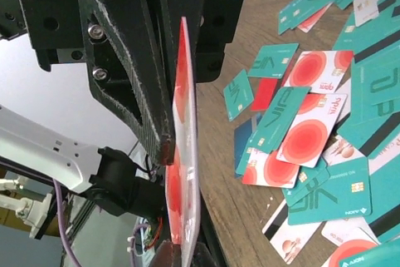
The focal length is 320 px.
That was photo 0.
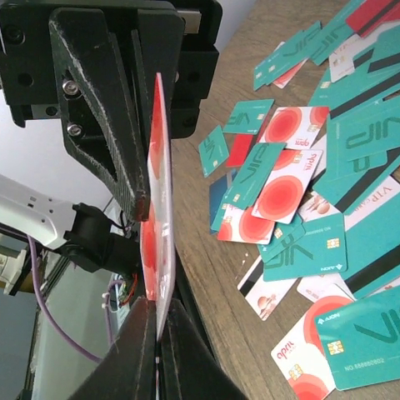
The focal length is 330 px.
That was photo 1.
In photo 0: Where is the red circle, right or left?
right
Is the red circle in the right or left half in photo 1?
right
